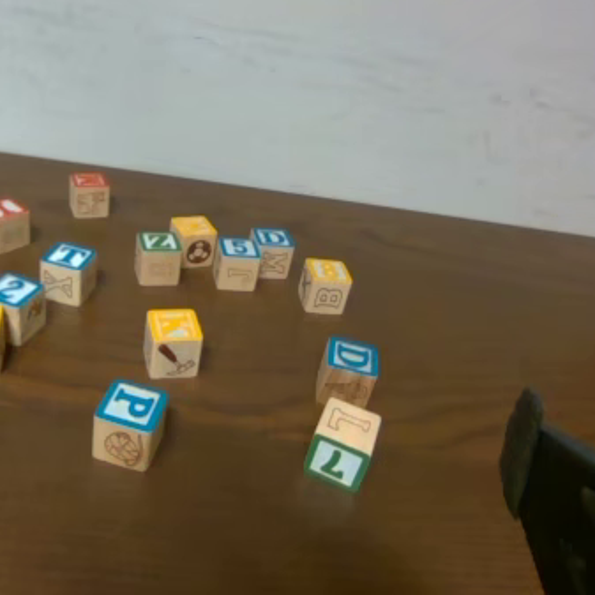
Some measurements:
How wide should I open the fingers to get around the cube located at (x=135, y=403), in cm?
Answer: 3.2cm
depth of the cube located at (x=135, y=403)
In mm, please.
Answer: 287mm
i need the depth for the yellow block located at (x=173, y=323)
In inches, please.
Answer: 13.6in
